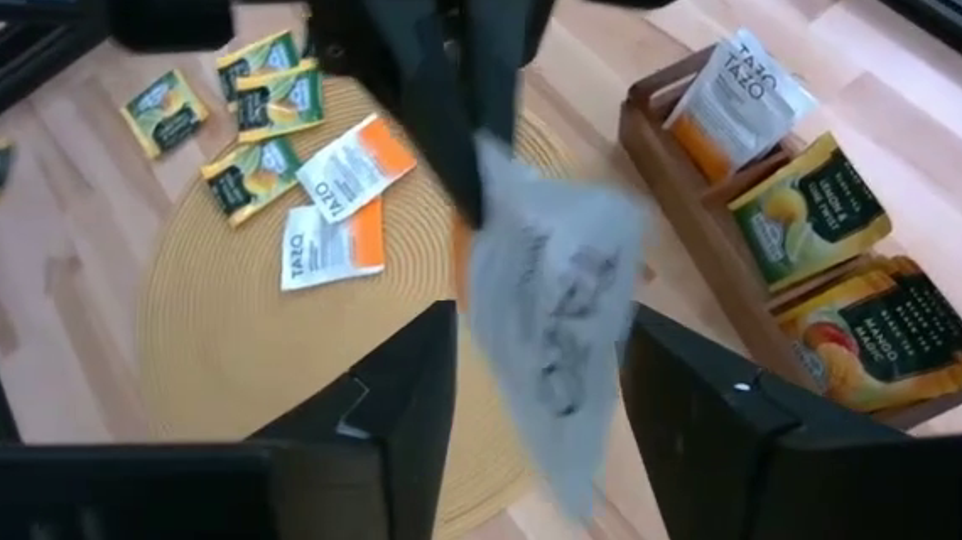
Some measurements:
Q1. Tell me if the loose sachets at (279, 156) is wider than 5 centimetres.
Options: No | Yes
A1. Yes

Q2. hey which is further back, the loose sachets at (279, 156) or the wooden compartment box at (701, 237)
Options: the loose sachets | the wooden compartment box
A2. the loose sachets

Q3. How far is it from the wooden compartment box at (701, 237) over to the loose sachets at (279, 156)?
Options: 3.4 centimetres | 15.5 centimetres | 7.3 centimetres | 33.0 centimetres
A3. 33.0 centimetres

